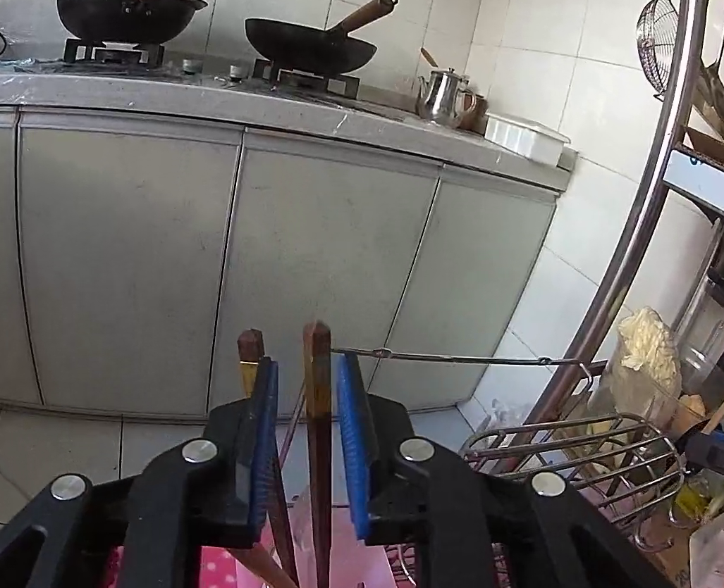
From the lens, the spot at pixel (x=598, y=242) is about 896mm away.
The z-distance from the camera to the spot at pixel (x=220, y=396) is 929mm.
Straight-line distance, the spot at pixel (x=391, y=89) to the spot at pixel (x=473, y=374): 896mm.
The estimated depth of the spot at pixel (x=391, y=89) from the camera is 1254mm.
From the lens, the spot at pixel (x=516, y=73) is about 1099mm away.
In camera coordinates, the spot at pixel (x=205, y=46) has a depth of 992mm.
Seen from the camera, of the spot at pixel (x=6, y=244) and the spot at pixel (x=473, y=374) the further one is the spot at pixel (x=473, y=374).
